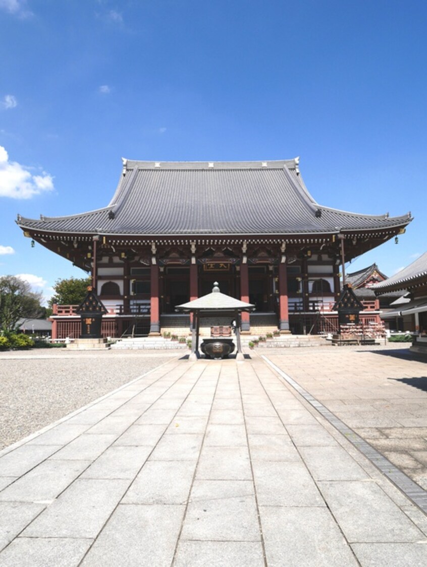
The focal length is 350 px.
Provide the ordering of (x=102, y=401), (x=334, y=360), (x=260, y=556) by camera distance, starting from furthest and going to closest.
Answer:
(x=334, y=360) > (x=102, y=401) > (x=260, y=556)

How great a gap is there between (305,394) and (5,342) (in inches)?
739

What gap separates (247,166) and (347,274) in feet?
66.2

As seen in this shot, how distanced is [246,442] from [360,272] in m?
40.6

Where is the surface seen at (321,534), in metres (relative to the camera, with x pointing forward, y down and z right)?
(2.33, 1.69, 0.73)

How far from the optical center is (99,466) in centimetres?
352

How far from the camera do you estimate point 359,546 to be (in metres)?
2.20

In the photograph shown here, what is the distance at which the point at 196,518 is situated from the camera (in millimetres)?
2521

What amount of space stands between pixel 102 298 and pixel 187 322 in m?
6.13

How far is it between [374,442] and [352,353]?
38.8 feet

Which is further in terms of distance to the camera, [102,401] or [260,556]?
[102,401]

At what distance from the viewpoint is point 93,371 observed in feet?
35.9

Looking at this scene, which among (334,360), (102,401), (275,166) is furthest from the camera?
(275,166)

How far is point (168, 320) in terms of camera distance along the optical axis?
23.8 meters

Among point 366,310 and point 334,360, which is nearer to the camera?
point 334,360

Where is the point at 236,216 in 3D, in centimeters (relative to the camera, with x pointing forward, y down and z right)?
(2522, -485, 171)

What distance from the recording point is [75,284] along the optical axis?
48.5m

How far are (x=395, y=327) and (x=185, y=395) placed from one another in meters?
32.2

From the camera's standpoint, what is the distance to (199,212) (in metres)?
25.9

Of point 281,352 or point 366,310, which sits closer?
point 281,352

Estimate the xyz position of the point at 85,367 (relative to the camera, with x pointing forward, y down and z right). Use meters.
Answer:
(12.06, 2.92, -4.46)

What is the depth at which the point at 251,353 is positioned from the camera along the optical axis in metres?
16.1

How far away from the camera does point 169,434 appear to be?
4535 mm
